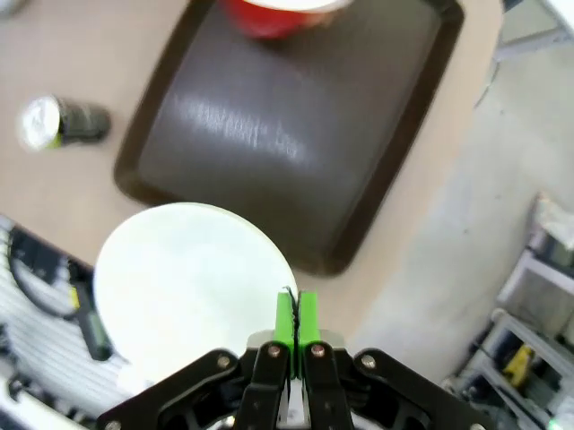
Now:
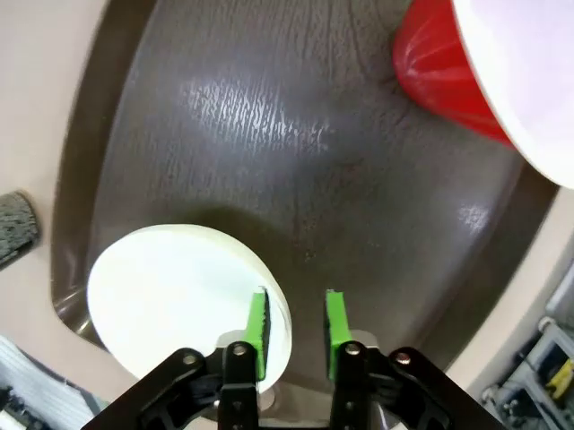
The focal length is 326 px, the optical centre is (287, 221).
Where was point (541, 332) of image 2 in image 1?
[493, 322]
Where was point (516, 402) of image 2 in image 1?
[474, 389]
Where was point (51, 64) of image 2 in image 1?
[141, 26]
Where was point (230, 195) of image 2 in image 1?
[246, 102]
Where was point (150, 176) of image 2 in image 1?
[201, 91]
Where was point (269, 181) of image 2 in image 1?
[267, 95]
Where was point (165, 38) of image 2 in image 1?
[218, 21]
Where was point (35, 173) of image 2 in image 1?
[116, 89]
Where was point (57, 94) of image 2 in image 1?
[144, 43]
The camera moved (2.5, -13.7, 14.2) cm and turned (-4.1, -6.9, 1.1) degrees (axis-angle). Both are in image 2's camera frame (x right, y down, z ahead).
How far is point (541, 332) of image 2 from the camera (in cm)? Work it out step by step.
Same point in image 1: (493, 322)
Lens distortion: too large to triangulate
Depth ~ 127.6 cm
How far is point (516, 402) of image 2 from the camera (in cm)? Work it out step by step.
Same point in image 1: (474, 389)
Lens distortion: too large to triangulate
Depth ~ 118.2 cm
